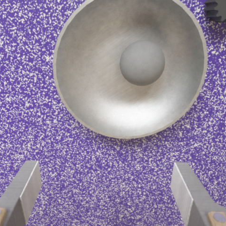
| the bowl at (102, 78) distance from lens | 0.234 metres |
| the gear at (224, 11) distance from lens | 0.191 metres |
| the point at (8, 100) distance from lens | 0.247 metres |
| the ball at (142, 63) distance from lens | 0.186 metres |
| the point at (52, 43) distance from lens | 0.222 metres |
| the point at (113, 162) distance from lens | 0.285 metres |
